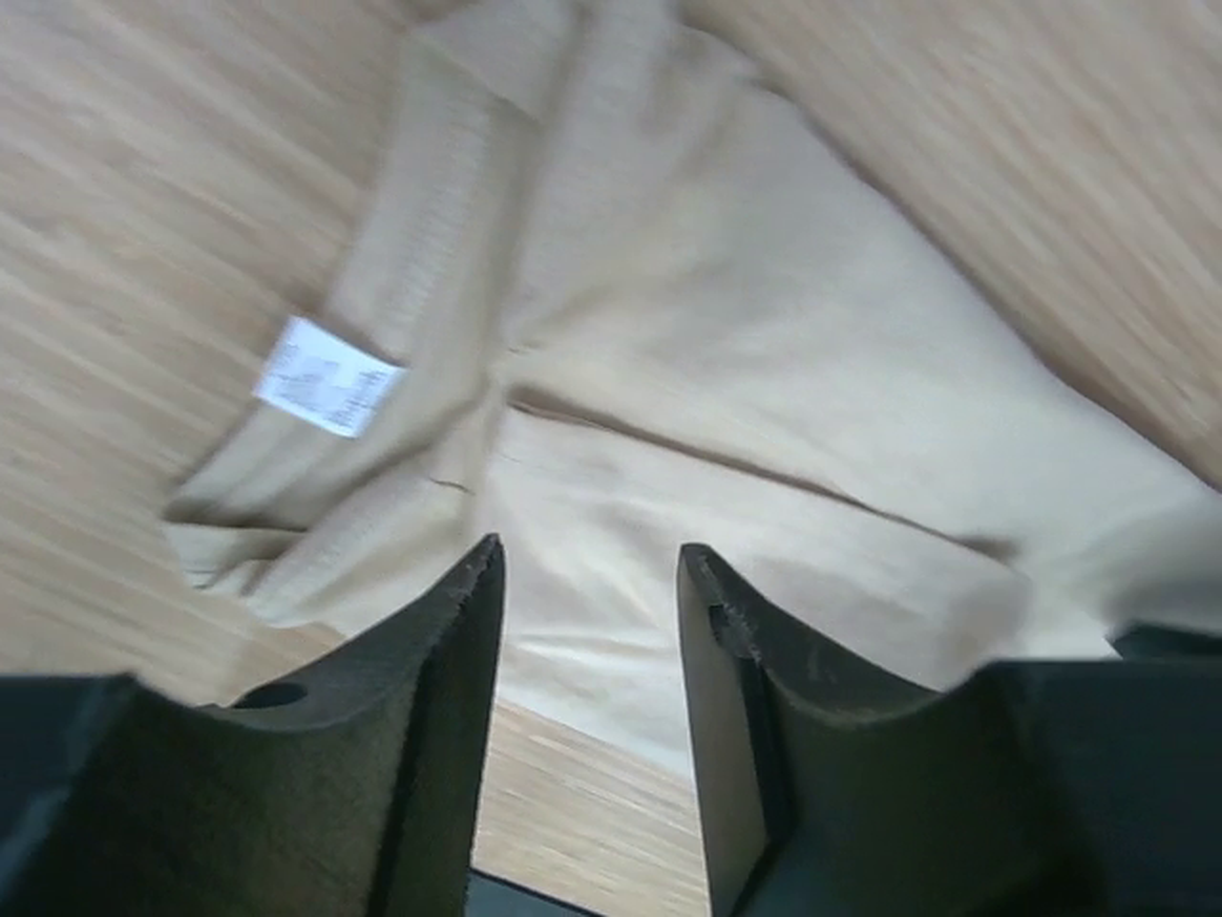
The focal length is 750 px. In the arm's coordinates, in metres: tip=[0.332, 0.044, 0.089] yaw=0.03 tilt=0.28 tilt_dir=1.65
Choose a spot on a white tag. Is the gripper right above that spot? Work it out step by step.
White tag: pixel (329, 383)
Going straight down, the gripper lands at: (601, 378)
Error right in the picture ≈ -0.076 m
Error up in the picture ≈ -0.001 m
Picture right, in the arm's axes = (cos(yaw), sin(yaw)) = (cos(0.03), sin(0.03)) = (1.000, 0.030)
Picture up, in the arm's axes = (-sin(yaw), cos(yaw)) = (-0.030, 1.000)
Move = error right × picture right + error up × picture up = -0.076 × (1.000, 0.030) + (-0.001) × (-0.030, 1.000) = (-0.076, -0.003) m
Target = tip + move = (0.332, 0.044) + (-0.076, -0.003) = (0.256, 0.041) m
Length of the move = √((-0.076)² + (-0.003)²) = 0.076 m
Lined up (within 0.02 m)? 0.076 ≥ 0.02, so no
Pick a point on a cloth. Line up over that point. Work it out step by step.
Cloth: pixel (669, 329)
Going straight down, the gripper lands at: (601, 378)
Error right in the picture ≈ 0.018 m
Error up in the picture ≈ 0.014 m
Picture right, in the arm's axes = (cos(yaw), sin(yaw)) = (cos(0.03), sin(0.03)) = (1.000, 0.030)
Picture up, in the arm's axes = (-sin(yaw), cos(yaw)) = (-0.030, 1.000)
Move = error right × picture right + error up × picture up = 0.018 × (1.000, 0.030) + 0.014 × (-0.030, 1.000) = (0.018, 0.015) m
Target = tip + move = (0.332, 0.044) + (0.018, 0.015) = (0.350, 0.059) m
Length of the move = √(0.018² + 0.015²) = 0.023 m
Lined up before moving (within 0.02 m)? 0.023 ≥ 0.02, so no
